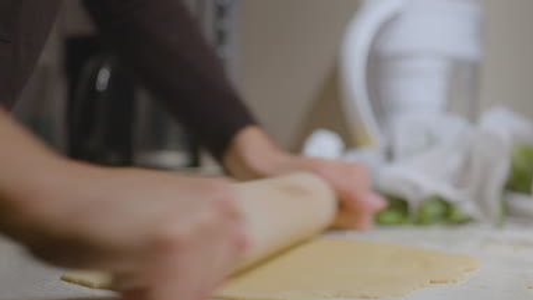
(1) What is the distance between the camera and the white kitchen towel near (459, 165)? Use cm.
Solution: ~105.9cm
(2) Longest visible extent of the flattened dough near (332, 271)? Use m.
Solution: ~0.340m
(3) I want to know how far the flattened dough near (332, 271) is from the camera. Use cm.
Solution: ~72.1cm
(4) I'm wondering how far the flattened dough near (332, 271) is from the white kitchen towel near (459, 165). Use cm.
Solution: ~38.4cm
